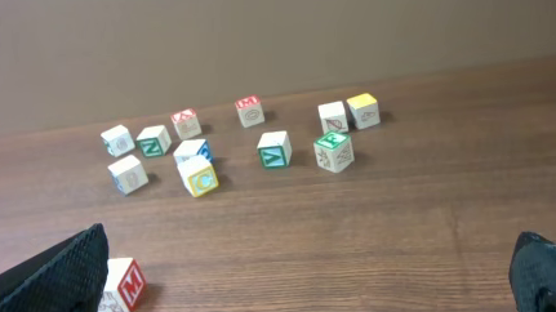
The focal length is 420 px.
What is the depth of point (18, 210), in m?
0.492
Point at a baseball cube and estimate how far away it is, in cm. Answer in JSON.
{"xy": [128, 174], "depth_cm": 47.5}
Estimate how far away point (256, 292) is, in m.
0.319
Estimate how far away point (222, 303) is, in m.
0.316
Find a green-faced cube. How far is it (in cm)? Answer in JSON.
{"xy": [332, 146], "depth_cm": 42.9}
